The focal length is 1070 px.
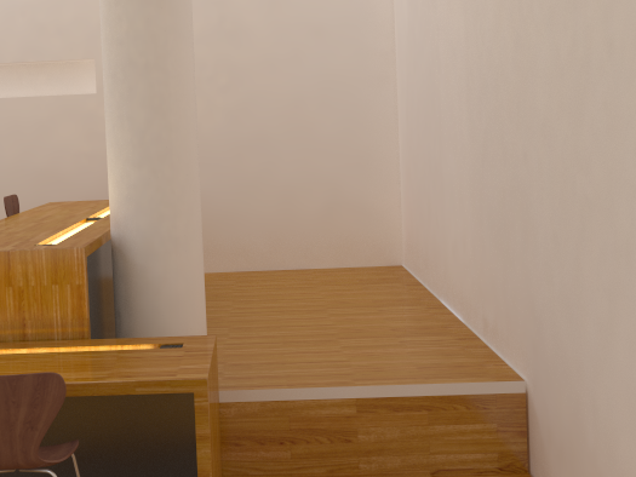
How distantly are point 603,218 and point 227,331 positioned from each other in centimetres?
273

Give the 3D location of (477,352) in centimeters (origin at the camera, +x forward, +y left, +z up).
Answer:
(502, -72, -52)

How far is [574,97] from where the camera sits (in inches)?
142

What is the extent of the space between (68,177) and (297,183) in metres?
1.72

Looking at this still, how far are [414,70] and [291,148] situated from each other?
1.31 meters

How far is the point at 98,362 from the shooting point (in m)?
3.91

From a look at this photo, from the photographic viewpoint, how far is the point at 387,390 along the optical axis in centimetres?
445

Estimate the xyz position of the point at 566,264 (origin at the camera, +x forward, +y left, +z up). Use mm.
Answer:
(3826, -849, -86)

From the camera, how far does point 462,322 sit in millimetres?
5772

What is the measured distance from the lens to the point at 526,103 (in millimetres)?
4245

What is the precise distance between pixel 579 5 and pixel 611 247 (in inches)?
31.0

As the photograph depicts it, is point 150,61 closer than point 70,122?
Yes

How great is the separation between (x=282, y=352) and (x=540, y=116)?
1760mm

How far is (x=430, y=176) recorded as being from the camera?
665 cm

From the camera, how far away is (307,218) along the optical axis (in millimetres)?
8045

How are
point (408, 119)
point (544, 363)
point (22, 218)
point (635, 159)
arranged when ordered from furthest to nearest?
point (408, 119) → point (22, 218) → point (544, 363) → point (635, 159)

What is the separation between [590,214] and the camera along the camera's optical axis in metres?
3.52

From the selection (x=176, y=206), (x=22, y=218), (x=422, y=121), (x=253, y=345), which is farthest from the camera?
(x=422, y=121)

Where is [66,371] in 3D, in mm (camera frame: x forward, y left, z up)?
(3781, 895, -473)

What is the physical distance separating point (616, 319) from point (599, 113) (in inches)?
24.6

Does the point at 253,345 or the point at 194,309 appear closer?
the point at 194,309

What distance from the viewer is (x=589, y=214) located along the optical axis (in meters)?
3.53

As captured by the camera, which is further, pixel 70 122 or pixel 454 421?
pixel 70 122
